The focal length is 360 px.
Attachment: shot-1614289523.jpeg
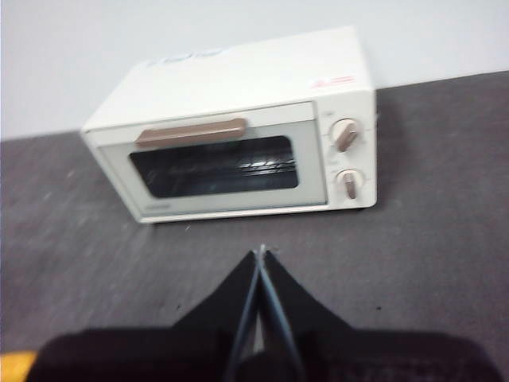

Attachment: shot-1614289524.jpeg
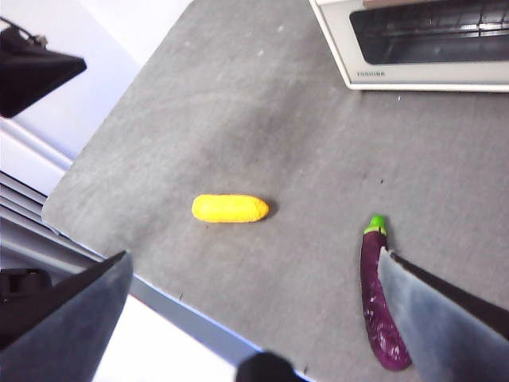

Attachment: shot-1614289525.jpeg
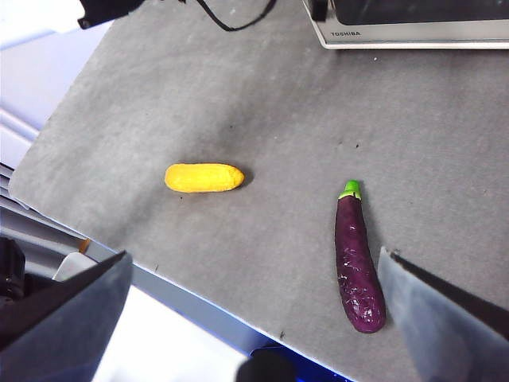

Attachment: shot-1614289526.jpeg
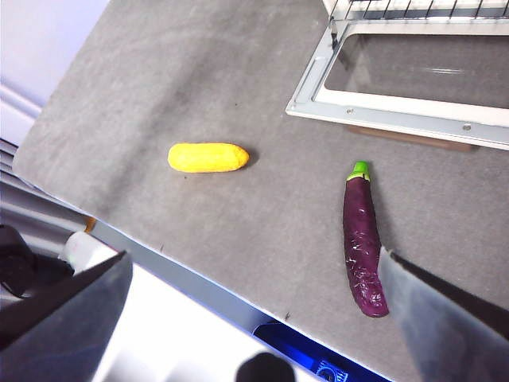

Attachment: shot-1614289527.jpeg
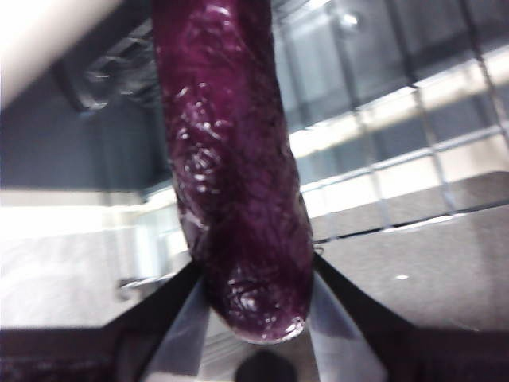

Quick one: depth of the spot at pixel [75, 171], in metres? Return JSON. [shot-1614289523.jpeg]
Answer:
{"estimate_m": 0.755}
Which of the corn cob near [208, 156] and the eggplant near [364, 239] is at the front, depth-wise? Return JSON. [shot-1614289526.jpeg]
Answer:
{"estimate": "eggplant"}
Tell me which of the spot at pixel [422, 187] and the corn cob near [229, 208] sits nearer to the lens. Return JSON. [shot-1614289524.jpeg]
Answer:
{"estimate": "spot at pixel [422, 187]"}
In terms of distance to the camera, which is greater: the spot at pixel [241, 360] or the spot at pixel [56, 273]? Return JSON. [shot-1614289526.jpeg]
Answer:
{"estimate": "spot at pixel [56, 273]"}
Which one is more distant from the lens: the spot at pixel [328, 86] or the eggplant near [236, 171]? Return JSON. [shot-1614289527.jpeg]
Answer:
{"estimate": "spot at pixel [328, 86]"}
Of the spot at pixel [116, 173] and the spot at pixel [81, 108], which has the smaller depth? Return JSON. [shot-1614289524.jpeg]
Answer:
{"estimate": "spot at pixel [116, 173]"}
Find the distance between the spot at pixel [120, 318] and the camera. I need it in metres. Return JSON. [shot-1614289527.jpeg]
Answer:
{"estimate_m": 0.083}
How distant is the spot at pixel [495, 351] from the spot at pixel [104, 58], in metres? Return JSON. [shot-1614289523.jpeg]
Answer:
{"estimate_m": 0.828}
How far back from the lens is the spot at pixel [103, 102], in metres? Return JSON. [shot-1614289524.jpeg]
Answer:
{"estimate_m": 1.478}
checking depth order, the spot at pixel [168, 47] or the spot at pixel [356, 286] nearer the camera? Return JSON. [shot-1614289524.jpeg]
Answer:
{"estimate": "spot at pixel [356, 286]"}
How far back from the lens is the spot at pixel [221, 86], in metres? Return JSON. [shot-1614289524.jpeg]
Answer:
{"estimate_m": 0.748}
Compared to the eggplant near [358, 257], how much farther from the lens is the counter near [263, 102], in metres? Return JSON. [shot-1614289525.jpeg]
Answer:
{"estimate_m": 0.203}
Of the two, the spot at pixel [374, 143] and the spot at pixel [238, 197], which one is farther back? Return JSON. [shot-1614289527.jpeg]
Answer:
{"estimate": "spot at pixel [374, 143]"}
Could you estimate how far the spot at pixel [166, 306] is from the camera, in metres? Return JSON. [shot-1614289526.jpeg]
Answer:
{"estimate_m": 0.482}
